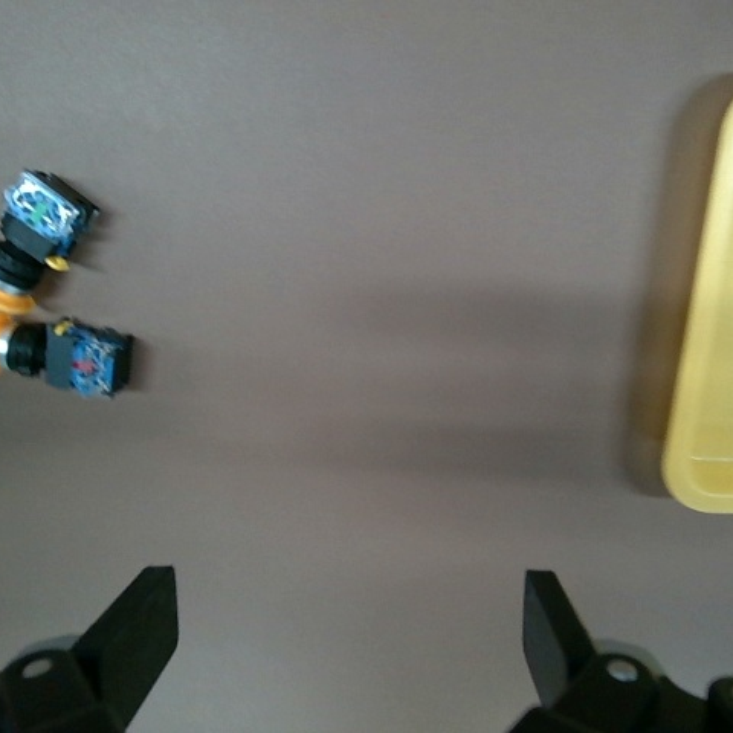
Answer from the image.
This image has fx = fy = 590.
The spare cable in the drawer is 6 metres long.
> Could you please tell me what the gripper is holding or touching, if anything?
The gripper isn't holding or touching anything.
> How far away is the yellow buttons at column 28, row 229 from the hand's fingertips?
Approximately 278mm.
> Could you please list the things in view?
Two blue-and-black switch-like parts, a yellow tray, black gripper fingers
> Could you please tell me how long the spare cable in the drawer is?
The spare cable is 6 metres long.
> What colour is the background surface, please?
The surface is grey.
